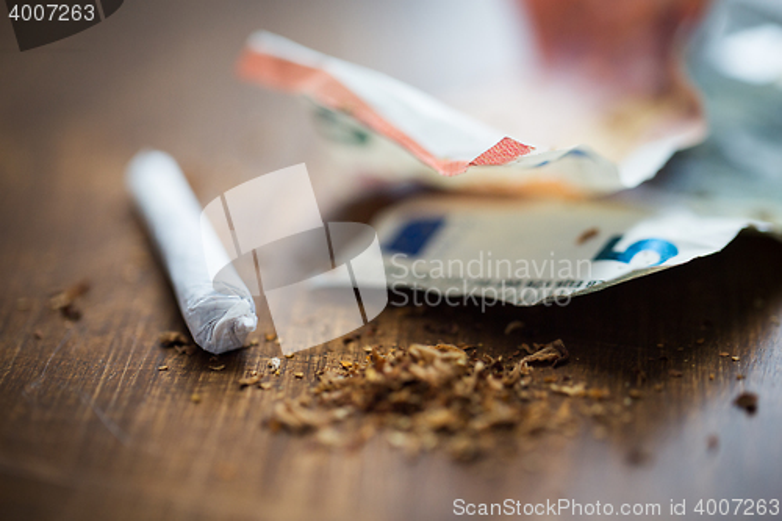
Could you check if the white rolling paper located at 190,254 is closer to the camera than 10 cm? no
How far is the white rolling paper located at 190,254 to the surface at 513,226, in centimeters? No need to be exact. roughly 7 cm
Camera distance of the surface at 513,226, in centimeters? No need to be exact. roughly 20 cm
